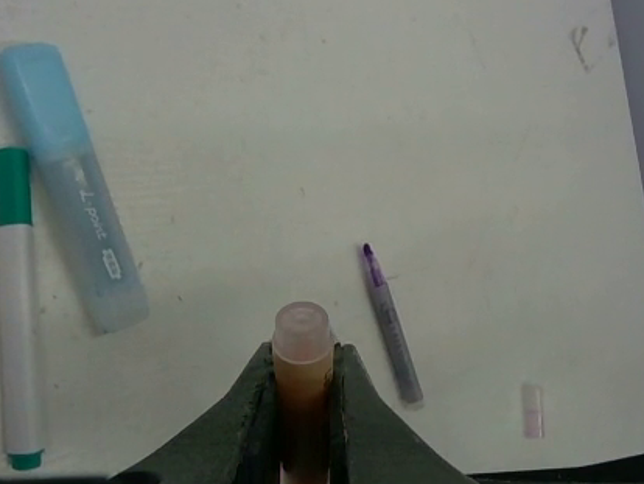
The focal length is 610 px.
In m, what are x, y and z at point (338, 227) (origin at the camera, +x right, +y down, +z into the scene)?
(0.010, -0.008, 0.350)

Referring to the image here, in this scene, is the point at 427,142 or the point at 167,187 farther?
the point at 427,142

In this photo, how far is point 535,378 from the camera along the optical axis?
461 millimetres

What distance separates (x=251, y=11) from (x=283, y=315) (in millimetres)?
258

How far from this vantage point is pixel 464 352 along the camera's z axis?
0.410 metres

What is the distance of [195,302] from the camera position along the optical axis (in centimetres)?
28.8

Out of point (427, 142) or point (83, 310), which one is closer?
point (83, 310)

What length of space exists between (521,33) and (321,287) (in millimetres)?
310

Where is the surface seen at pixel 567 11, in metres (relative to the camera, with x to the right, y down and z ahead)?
(0.230, -0.216, 0.559)

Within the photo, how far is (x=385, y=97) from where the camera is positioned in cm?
38.7

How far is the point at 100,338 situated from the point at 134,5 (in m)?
0.153

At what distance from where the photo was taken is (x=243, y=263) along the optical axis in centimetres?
30.7

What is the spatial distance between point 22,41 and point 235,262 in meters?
0.132

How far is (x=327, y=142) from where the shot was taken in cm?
35.2

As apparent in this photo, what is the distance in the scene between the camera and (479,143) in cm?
44.6

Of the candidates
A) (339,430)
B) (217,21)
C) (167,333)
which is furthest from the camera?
(217,21)

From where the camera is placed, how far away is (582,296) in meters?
0.522

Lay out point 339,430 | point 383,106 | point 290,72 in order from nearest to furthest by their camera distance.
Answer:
point 339,430 → point 290,72 → point 383,106

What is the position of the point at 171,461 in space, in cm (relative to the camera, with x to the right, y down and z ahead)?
(-2.0, 2.9, 8.1)

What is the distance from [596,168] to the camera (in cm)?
56.2

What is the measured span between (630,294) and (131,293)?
0.501 meters

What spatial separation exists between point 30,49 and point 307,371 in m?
0.197

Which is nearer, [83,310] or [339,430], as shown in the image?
[339,430]
